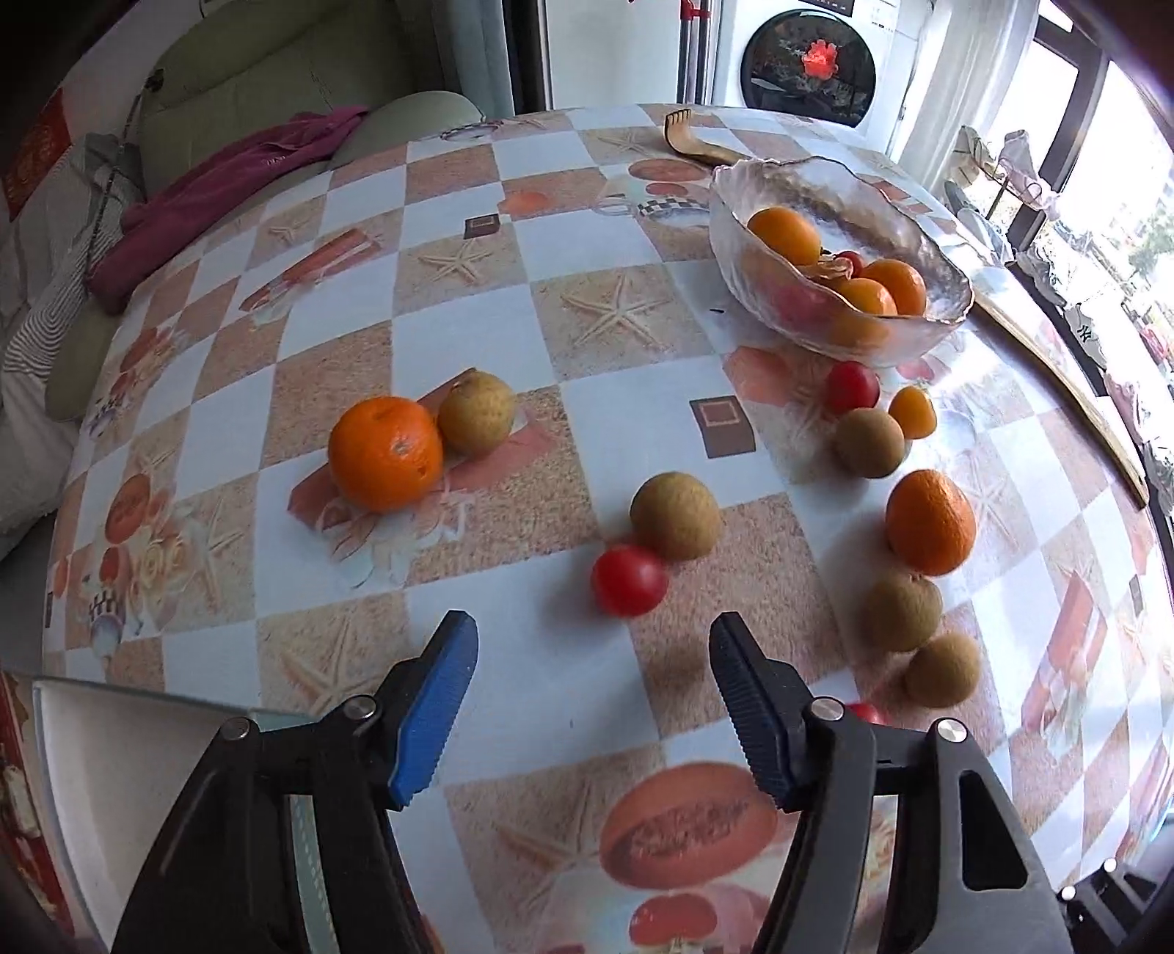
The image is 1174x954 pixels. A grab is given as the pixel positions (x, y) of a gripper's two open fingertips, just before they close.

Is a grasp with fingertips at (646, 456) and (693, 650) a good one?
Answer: Yes

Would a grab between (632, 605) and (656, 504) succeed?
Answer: No

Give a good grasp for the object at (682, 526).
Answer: [[594, 498], [707, 607]]

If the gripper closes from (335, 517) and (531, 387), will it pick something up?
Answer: Yes

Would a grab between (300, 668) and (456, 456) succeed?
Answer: No

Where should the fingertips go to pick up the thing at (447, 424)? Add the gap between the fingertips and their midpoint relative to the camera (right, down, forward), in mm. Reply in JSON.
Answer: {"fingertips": [[347, 551], [511, 363]], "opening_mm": 88, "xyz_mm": [-54, -17, 146]}

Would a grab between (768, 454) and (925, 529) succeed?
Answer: No

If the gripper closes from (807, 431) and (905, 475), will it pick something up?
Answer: Yes

